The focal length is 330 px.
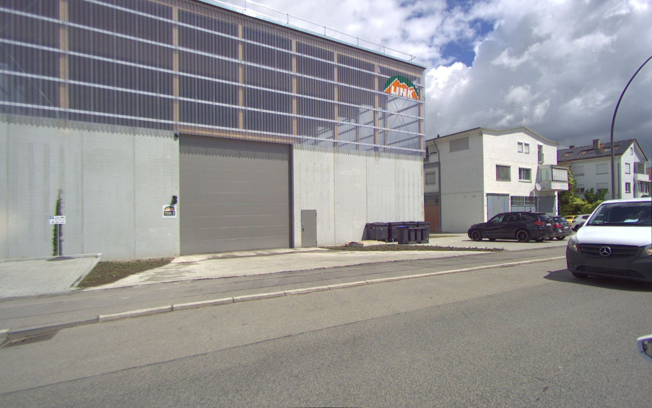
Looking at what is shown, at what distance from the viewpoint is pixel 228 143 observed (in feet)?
60.3

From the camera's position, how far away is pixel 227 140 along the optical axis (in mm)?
18332

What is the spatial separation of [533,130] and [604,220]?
3362 cm

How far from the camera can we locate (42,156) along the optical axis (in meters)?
14.0

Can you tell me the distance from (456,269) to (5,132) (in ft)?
57.5

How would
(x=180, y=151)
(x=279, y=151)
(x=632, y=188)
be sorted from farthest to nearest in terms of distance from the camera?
(x=632, y=188) > (x=279, y=151) > (x=180, y=151)

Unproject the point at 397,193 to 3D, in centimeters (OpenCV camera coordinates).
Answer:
(499, -89, 2435)

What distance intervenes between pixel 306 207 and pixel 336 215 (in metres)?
2.19

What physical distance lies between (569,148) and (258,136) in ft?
196

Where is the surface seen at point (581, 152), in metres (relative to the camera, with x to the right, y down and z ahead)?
(40.51, -8.21, 53.45)

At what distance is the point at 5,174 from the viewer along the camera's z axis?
528 inches

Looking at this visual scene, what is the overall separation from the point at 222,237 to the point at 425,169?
2627 centimetres

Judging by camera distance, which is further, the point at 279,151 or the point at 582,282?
the point at 279,151

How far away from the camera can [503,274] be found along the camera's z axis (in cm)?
809

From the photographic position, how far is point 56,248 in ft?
42.4

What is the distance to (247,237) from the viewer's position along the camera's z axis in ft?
61.8

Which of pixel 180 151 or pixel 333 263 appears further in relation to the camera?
pixel 180 151

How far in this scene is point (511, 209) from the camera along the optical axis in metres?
34.4

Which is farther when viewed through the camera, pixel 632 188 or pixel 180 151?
pixel 632 188

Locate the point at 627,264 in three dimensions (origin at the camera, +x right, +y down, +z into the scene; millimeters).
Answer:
(6346, 1174, 7088)

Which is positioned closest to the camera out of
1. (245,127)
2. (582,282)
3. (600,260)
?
(582,282)

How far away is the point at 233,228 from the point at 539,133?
3549cm

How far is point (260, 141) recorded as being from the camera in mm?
19331
